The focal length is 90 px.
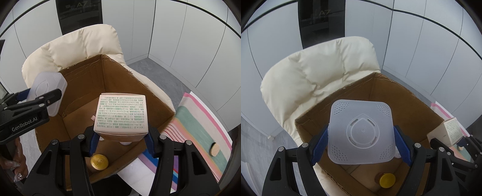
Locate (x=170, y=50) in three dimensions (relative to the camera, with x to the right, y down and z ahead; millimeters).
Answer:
(658, -592, 997)

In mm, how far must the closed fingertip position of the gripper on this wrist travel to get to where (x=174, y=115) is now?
114

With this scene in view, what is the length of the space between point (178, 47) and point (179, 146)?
122.2 centimetres

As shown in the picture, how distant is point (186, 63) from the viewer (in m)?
0.891

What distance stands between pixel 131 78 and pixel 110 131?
0.178 m

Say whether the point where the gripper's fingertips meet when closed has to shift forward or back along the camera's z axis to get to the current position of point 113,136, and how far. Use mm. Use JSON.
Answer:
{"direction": "back", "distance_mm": 46}

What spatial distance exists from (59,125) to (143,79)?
38.7 cm

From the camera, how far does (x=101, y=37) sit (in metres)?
0.368

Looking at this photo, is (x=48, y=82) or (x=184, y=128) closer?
(x=48, y=82)

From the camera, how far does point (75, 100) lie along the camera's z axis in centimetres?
37.2

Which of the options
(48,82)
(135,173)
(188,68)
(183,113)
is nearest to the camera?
(48,82)

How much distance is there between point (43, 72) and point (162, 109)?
0.888 ft

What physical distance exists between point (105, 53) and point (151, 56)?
3.864ft

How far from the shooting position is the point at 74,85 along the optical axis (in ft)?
1.055

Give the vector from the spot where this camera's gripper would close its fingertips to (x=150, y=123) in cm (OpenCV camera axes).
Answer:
(8.7, 4.7, 13.3)

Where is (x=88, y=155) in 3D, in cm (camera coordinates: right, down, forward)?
(-2.6, 4.9, 6.0)

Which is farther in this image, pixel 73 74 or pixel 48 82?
pixel 73 74

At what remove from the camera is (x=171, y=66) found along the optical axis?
1.128 metres

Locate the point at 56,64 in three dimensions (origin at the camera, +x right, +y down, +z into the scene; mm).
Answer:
(-292, -139, 332)

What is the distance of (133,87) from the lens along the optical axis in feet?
0.816

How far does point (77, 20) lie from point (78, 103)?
0.671m

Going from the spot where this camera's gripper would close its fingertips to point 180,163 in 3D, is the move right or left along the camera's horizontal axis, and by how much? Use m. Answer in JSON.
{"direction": "right", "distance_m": 0.048}

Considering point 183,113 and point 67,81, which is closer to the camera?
point 67,81

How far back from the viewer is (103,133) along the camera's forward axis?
0.256ft

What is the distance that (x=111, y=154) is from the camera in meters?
0.296

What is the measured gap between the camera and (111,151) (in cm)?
30.1

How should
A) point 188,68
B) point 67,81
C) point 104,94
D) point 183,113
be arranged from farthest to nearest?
1. point 188,68
2. point 183,113
3. point 67,81
4. point 104,94
